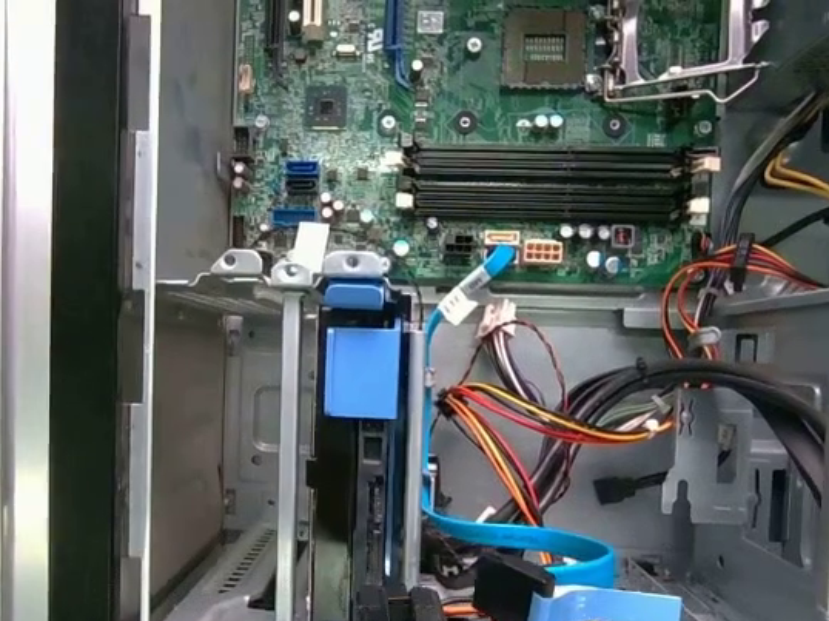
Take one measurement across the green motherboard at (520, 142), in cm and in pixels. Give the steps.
True size ≈ 24.0 cm
Opposite edges: (236, 141), (712, 144)
Apparent size = sqrt((712 - 236)^2 + (144 - 141)^2) = 476 px
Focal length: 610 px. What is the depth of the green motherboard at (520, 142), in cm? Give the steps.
Depth = focal length * true size / apparent size = 610 * 24.0 / 476 = 30.8 cm
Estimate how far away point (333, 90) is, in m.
0.313
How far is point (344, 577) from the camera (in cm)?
18.5
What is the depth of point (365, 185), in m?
0.315
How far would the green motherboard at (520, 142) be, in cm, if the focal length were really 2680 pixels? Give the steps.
Depth = focal length * true size / apparent size = 2680 * 24.0 / 476 = 135.1 cm
